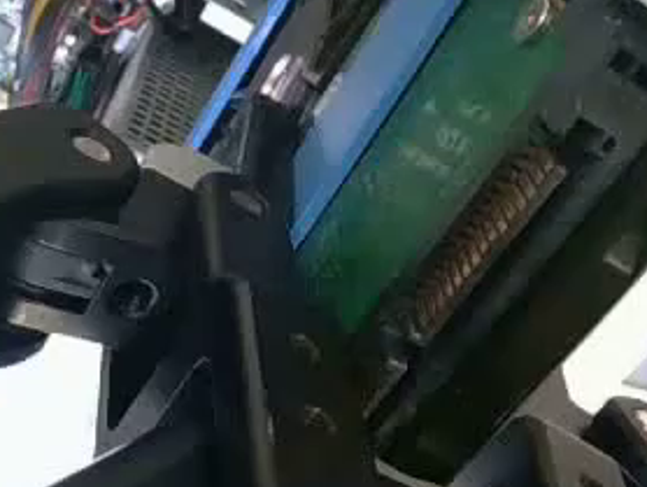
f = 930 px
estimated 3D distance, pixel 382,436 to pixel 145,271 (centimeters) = 4
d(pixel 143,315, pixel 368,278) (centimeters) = 3
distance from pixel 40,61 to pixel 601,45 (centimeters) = 31
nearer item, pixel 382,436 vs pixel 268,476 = pixel 268,476
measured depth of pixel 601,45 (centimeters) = 10
